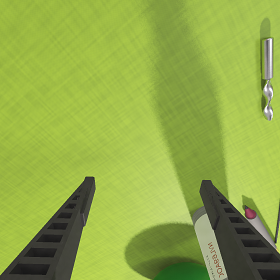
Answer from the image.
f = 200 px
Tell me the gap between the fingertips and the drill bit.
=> 17.5 cm
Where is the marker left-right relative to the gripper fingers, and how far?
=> 18.2 cm to the right
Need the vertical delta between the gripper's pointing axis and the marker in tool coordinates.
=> 16.1 cm down
